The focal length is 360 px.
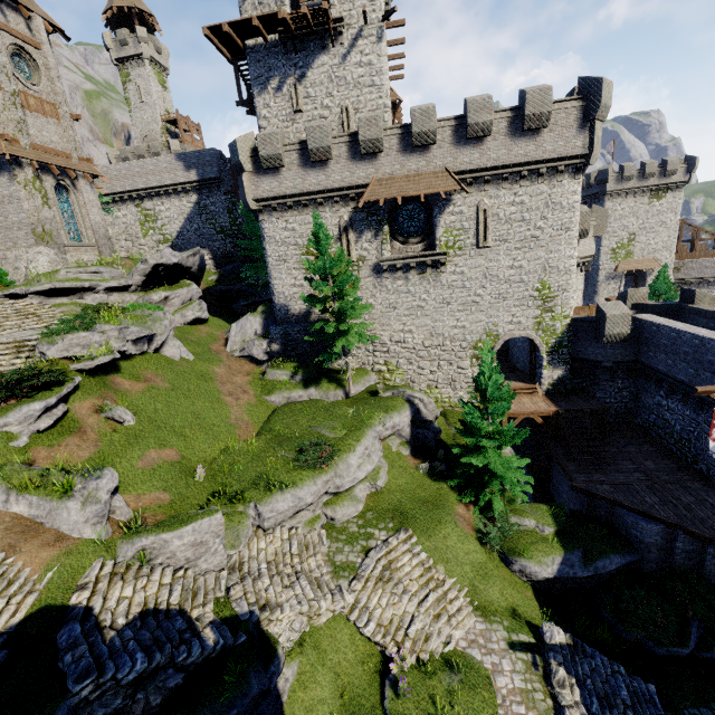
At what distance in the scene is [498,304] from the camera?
2305cm

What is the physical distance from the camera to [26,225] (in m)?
21.7

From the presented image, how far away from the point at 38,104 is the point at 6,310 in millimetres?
13747

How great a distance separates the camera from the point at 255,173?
72.4 ft

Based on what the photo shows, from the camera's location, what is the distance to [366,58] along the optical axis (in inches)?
966

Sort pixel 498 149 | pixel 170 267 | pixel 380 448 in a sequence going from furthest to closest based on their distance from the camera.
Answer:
pixel 170 267 > pixel 498 149 > pixel 380 448

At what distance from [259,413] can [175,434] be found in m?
5.10

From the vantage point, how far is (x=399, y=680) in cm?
1125

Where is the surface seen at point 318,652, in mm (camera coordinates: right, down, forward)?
(-1236, 9480, 11469)

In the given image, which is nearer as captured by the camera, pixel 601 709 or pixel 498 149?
pixel 601 709

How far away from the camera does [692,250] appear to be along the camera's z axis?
172 ft

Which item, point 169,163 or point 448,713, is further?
point 169,163

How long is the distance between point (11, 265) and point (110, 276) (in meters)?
4.98

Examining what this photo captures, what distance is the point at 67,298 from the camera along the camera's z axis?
2250 cm

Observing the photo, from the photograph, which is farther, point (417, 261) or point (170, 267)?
point (170, 267)

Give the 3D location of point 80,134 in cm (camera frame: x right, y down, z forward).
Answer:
(-5680, -4578, 7344)

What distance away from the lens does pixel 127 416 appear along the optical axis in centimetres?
1557

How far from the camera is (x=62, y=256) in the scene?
23.2 metres

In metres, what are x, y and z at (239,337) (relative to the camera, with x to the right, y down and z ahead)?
(-8.38, -1.39, 25.41)

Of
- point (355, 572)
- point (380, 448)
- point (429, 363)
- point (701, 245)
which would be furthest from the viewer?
point (701, 245)

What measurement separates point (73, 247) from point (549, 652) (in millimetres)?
33516

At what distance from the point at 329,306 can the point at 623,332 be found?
695 inches

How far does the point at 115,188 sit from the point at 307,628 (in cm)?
4255
